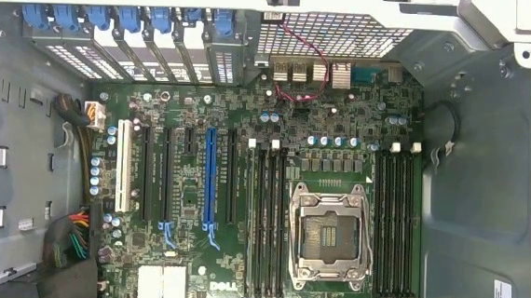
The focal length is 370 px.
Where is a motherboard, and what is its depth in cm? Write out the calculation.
Location: (238, 194)
Edge pixels: (103, 221), (419, 212)
Apparent size = sqrt((419 - 103)**2 + (221 - 212)**2) = 316 px
Real size ~ 30.6 cm
Distance from the camera = focal length * real size / apparent size = 370 * 30.6 / 316 = 35.8 cm
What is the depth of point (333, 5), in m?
0.211
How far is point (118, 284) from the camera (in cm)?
35.2
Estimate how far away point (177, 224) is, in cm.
35.5
